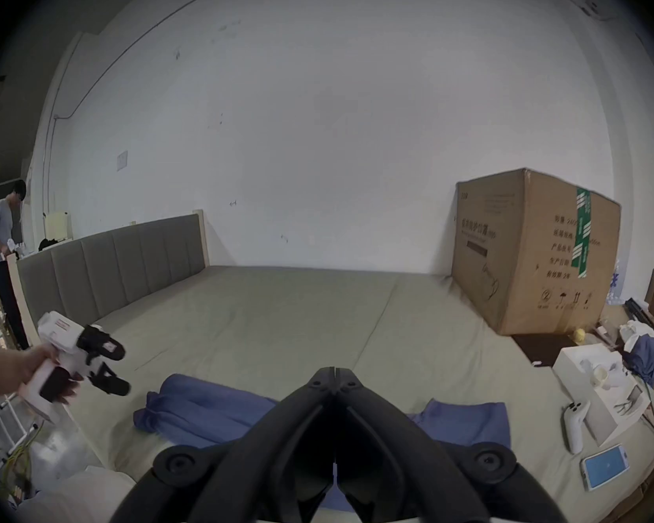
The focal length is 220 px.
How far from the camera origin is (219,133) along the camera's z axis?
1.178 m

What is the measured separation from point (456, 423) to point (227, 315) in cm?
71.8

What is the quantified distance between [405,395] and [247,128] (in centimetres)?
144.9

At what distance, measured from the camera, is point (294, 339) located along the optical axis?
22.52 inches

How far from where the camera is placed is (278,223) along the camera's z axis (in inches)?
49.13

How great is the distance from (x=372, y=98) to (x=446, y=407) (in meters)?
1.304

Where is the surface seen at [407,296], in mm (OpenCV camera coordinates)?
(316, 133, 833)

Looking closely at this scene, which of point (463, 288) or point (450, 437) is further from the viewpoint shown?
point (463, 288)

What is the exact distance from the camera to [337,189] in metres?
1.134

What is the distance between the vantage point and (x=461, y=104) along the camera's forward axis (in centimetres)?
86.5

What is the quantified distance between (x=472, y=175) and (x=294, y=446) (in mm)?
1291

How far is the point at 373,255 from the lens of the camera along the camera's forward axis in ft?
3.866

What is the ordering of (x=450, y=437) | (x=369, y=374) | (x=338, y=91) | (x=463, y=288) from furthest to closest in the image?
(x=338, y=91), (x=463, y=288), (x=369, y=374), (x=450, y=437)

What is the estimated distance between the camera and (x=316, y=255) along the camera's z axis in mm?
1245

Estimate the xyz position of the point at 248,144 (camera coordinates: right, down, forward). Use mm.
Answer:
(-464, -697, 1164)

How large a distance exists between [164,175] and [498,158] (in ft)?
7.126

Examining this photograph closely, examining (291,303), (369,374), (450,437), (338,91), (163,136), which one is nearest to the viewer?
(450,437)

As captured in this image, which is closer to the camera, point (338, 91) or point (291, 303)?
point (291, 303)

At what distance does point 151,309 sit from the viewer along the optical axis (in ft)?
2.388

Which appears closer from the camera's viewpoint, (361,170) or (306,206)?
(361,170)

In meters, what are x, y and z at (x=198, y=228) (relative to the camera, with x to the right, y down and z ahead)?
(-0.832, -0.222, 1.300)

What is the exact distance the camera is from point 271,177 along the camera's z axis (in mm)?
1189

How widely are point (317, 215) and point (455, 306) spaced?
0.810 meters
